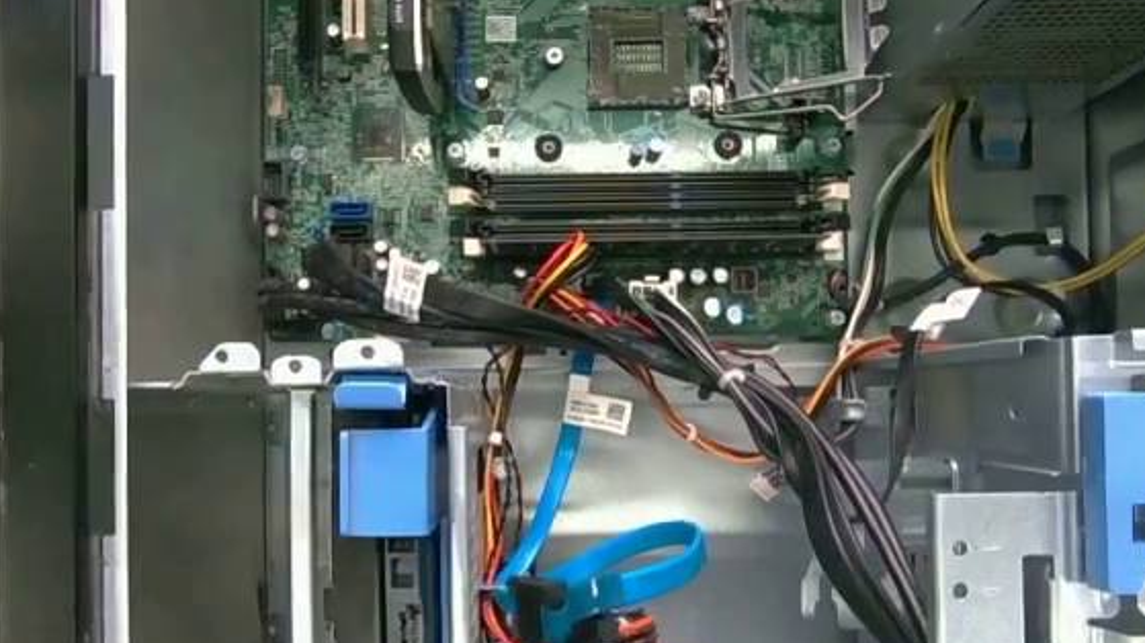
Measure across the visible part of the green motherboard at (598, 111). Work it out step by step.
Actual size ≈ 23.2 cm
Endpoints: (267, 111), (830, 111)
Apparent size = 830 - 267 = 563 px
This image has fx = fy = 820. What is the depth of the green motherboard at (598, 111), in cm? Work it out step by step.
Depth = focal length * actual size / apparent size = 820 * 23.2 / 563 = 33.8 cm
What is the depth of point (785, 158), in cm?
33.9
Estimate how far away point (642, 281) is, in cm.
31.8
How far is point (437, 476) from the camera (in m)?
0.21
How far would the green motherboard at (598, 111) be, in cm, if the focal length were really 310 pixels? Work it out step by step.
Depth = focal length * actual size / apparent size = 310 * 23.2 / 563 = 12.8 cm
